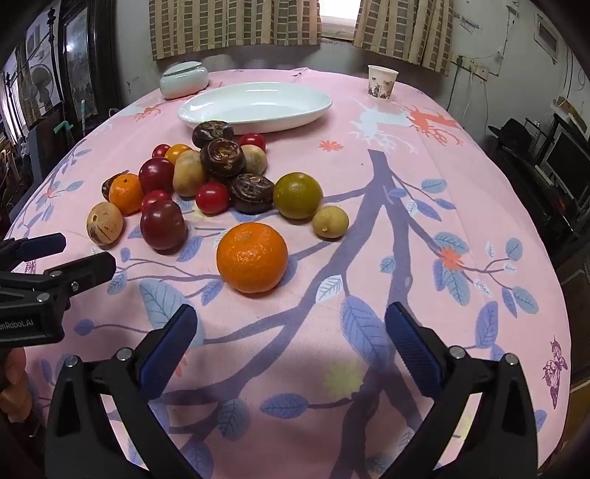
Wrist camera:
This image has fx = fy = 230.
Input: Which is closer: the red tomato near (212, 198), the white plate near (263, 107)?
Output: The red tomato, I think.
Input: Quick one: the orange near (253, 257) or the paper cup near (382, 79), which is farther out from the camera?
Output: I'd go with the paper cup.
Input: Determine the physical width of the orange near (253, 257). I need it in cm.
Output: roughly 4.4cm
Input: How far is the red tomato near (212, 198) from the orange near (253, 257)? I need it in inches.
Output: Straight line: 3.3in.
